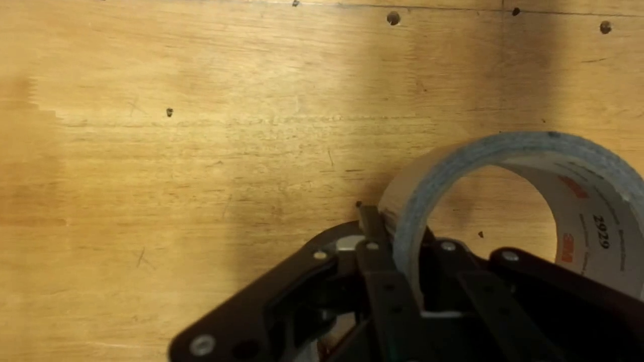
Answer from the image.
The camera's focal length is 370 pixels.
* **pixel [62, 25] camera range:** 0.243m
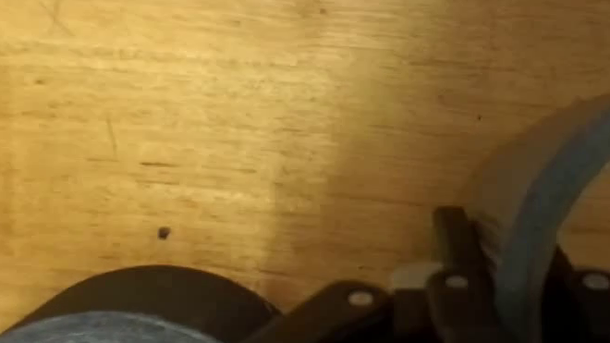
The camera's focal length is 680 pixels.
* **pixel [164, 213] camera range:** 0.240m
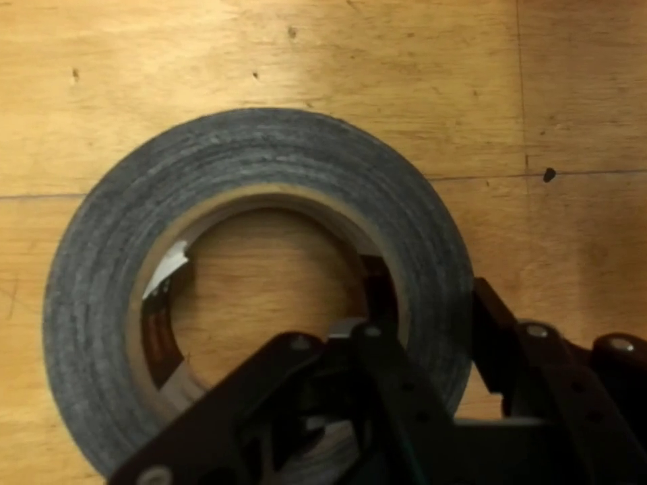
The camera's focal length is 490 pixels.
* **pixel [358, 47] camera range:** 0.200m
